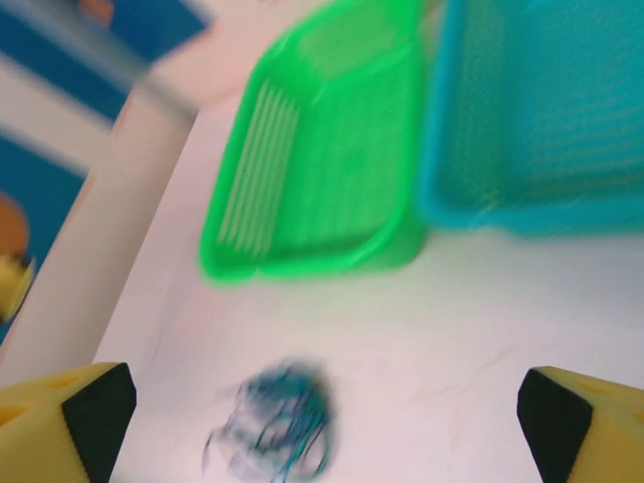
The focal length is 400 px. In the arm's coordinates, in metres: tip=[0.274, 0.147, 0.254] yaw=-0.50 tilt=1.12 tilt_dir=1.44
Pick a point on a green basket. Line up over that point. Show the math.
Green basket: pixel (314, 195)
Going straight down, the gripper lands at: (542, 442)
Error right in the picture ≈ -0.194 m
Error up in the picture ≈ 0.287 m
Picture right, in the arm's axes = (cos(yaw), sin(yaw)) = (cos(-0.50), sin(-0.50)) = (0.878, -0.479)
Picture up, in the arm's axes = (-sin(yaw), cos(yaw)) = (0.479, 0.878)
Move = error right × picture right + error up × picture up = -0.194 × (0.878, -0.479) + 0.287 × (0.479, 0.878) = (-0.033, 0.345) m
New position = tip + move = (0.274, 0.147) + (-0.033, 0.345) = (0.241, 0.492) m
Distance to move = √((-0.033)² + 0.345²) = 0.347 m
Lined up to begin with (within 0.02 m)? 0.347 ≥ 0.02, so no
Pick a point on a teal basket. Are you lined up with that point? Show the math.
Teal basket: pixel (533, 150)
Going straight down, the gripper lands at: (542, 442)
Error right in the picture ≈ 0.052 m, after correcting for the viewing angle (in raw pixels, the point is left of the landing spot)
Error up in the picture ≈ 0.228 m
Picture right, in the arm's axes = (cos(yaw), sin(yaw)) = (cos(-0.50), sin(-0.50)) = (0.878, -0.479)
Picture up, in the arm's axes = (-sin(yaw), cos(yaw)) = (0.479, 0.878)
Move = error right × picture right + error up × picture up = 0.052 × (0.878, -0.479) + 0.228 × (0.479, 0.878) = (0.155, 0.175) m
New position = tip + move = (0.274, 0.147) + (0.155, 0.175) = (0.429, 0.322) m
Distance to move = √(0.155² + 0.175²) = 0.234 m
Lined up (within 0.02 m)? 0.234 ≥ 0.02, so no
